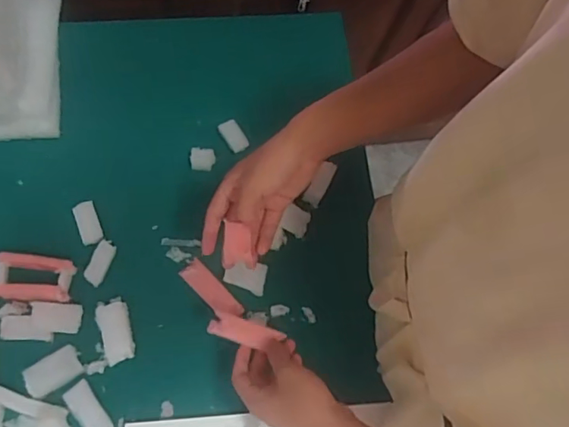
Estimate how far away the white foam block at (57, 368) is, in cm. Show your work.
Opposite edges: (25, 388), (78, 357)
Actual size ~ 6.8 cm
Apparent size = sqrt((78 - 25)**2 + (388 - 357)**2) = 61 px
Focal length ~ 520 px
Depth = focal length * actual size / apparent size = 520 * 6.8 / 61 = 58.0 cm
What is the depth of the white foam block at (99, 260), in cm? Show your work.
Opposite edges: (110, 241), (90, 284)
Actual size ~ 5.6 cm
Apparent size = sqrt((110 - 90)**2 + (284 - 241)**2) = 47 px
Depth = focal length * actual size / apparent size = 520 * 5.6 / 47 = 62.0 cm
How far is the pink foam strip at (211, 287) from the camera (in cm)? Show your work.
Opposite edges: (189, 262), (241, 316)
Actual size ~ 8.9 cm
Apparent size = sqrt((241 - 189)**2 + (316 - 262)**2) = 75 px
Depth = focal length * actual size / apparent size = 520 * 8.9 / 75 = 61.7 cm
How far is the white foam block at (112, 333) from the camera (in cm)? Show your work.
Opposite edges: (109, 301), (122, 362)
Actual size ~ 7.1 cm
Apparent size = sqrt((122 - 109)**2 + (362 - 301)**2) = 62 px
Depth = focal length * actual size / apparent size = 520 * 7.1 / 62 = 59.5 cm
